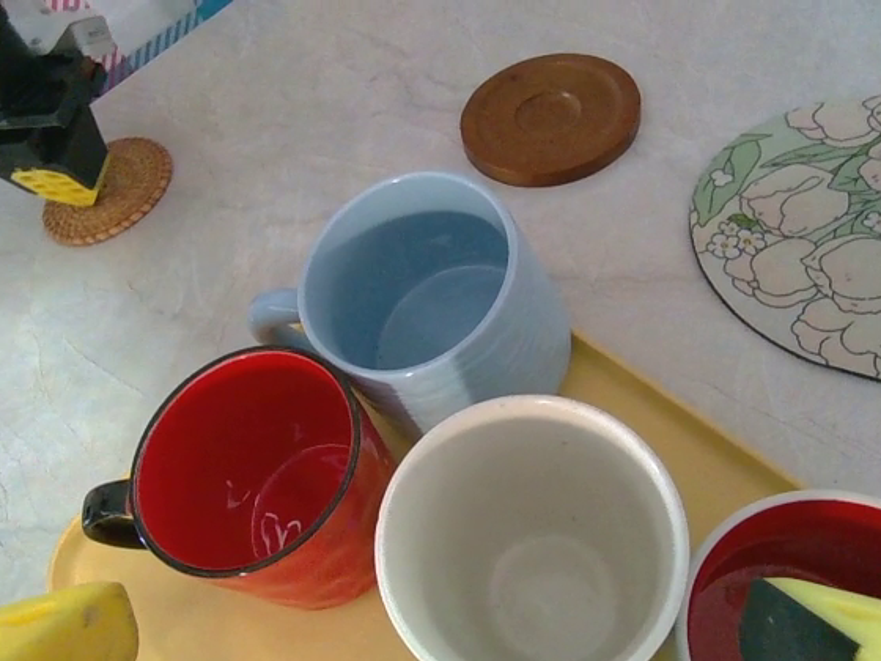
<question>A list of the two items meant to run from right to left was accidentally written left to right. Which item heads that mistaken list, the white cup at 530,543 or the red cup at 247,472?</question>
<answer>The red cup</answer>
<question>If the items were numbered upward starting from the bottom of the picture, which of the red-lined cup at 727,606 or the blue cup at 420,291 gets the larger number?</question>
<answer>The blue cup</answer>
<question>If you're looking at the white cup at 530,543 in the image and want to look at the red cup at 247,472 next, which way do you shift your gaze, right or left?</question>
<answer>Left</answer>
